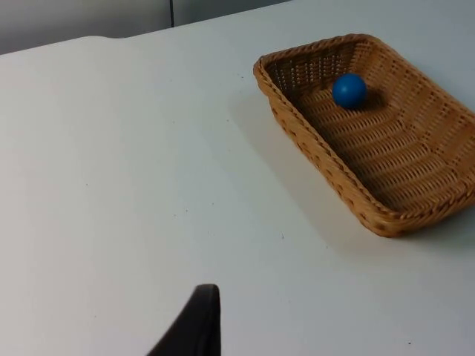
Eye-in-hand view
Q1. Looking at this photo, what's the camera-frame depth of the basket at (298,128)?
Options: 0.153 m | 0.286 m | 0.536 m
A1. 0.536 m

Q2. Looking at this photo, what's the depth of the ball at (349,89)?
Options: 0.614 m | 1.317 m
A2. 0.614 m

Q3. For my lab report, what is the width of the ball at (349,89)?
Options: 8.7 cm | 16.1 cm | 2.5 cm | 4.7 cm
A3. 4.7 cm

